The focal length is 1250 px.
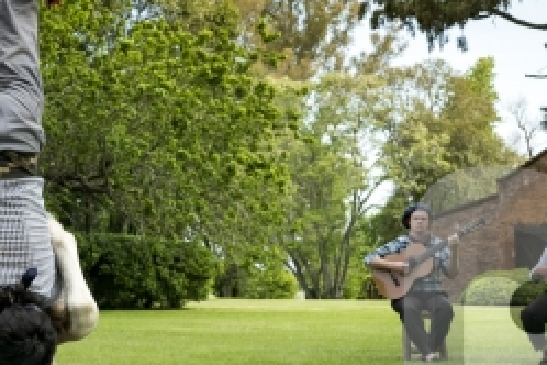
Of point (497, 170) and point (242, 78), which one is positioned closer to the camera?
point (497, 170)

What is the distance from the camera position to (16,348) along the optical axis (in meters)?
4.58

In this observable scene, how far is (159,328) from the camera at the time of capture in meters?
20.6

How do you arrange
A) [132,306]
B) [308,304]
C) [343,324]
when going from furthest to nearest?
[308,304] > [132,306] > [343,324]

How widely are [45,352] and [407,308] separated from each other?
1473mm

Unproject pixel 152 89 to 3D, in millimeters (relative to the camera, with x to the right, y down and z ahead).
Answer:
(-2485, -1919, 25531)

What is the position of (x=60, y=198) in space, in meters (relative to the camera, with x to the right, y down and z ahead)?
(-4.79, 0.37, 27.77)

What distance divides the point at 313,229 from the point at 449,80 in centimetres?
2467

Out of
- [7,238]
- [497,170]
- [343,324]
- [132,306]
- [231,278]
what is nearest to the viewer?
[497,170]

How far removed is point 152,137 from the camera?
1023 inches

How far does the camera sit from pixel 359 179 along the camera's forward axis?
34.7 m

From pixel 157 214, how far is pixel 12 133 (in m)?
21.4

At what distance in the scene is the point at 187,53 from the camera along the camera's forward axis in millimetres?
26719

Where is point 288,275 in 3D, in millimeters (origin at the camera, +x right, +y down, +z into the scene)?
(563, 3472, 46387)

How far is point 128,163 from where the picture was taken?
26030 millimetres

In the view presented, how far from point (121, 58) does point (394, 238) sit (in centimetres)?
2198

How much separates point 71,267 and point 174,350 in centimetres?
1064

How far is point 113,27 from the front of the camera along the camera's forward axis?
28189 millimetres

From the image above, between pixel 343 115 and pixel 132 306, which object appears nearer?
pixel 132 306

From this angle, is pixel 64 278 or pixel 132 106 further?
pixel 132 106

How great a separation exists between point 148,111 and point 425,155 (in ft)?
63.7

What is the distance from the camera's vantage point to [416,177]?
3986 centimetres

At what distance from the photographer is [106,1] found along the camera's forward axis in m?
39.6
